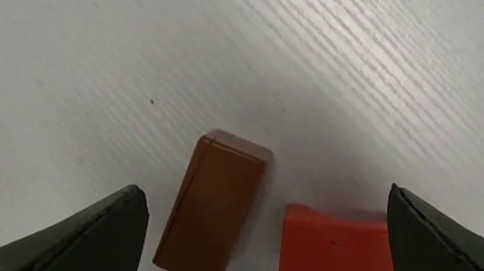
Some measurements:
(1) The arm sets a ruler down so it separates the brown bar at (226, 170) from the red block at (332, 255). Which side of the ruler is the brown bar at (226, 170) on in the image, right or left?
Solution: Left.
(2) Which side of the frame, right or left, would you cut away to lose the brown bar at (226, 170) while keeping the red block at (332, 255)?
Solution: Left.
